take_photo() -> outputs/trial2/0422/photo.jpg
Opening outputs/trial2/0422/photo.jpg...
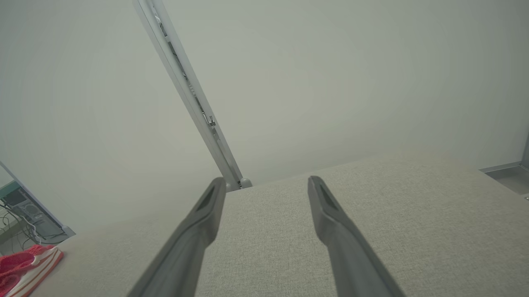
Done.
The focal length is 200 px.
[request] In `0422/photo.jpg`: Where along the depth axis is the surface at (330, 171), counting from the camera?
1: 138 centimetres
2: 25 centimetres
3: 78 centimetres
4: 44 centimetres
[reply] 4
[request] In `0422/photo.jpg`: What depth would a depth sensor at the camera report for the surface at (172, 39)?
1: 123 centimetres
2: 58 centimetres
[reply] 2
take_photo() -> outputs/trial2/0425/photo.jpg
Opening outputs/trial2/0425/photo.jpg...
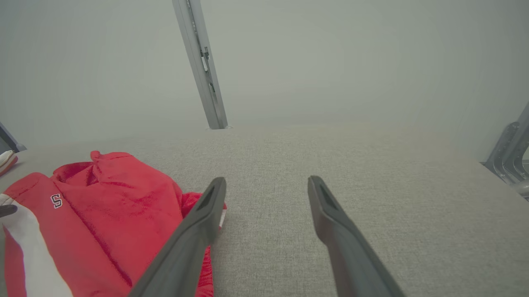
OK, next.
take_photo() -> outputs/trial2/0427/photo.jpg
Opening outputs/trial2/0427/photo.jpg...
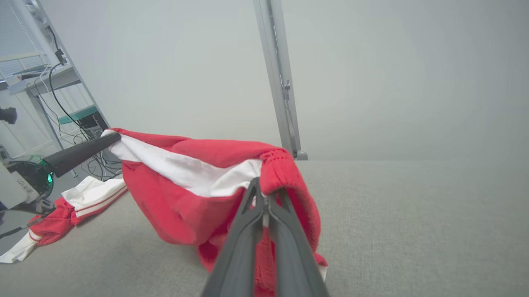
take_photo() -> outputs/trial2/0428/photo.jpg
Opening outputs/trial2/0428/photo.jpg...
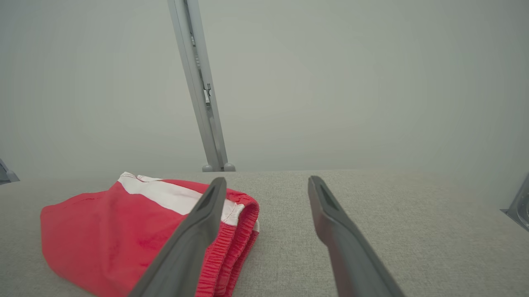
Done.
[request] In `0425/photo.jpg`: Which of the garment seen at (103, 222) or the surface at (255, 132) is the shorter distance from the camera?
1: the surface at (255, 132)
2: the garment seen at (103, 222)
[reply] 2
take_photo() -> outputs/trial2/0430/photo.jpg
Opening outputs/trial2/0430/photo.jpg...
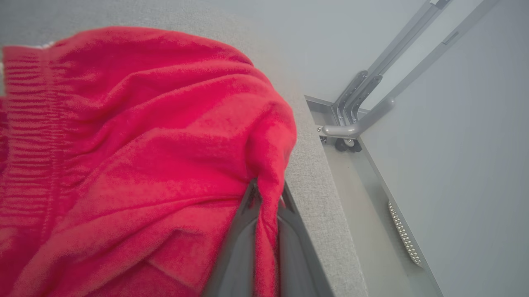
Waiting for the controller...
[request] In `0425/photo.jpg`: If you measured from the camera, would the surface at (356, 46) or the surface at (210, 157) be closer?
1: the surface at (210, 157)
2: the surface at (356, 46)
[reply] 1
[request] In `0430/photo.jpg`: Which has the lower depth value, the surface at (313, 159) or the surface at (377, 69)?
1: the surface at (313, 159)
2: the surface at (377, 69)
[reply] 1
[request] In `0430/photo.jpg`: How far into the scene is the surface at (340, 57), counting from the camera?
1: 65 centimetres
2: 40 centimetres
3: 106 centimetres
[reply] 1
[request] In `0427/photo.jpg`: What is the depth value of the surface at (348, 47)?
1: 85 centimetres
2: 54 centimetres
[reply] 2
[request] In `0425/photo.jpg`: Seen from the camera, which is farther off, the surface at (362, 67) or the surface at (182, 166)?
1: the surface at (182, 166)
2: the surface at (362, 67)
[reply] 2
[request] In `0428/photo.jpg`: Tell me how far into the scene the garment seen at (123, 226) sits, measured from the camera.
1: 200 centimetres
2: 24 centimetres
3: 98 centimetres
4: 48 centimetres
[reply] 2
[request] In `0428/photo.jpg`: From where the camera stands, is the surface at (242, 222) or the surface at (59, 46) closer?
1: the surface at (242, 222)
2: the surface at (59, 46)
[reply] 1
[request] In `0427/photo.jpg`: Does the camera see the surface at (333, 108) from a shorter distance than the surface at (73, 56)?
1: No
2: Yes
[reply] 2
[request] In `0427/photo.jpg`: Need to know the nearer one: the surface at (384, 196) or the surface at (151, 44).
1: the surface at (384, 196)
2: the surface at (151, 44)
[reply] 1
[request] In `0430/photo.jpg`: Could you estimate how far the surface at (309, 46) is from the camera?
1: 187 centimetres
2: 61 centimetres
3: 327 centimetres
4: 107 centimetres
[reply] 2
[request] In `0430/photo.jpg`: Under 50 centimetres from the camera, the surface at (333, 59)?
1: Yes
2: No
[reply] 2
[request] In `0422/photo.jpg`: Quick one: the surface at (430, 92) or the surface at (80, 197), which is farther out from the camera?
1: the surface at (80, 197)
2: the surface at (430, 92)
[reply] 1
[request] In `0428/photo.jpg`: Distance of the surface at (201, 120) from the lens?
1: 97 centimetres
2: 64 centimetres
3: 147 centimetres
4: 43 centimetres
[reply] 2
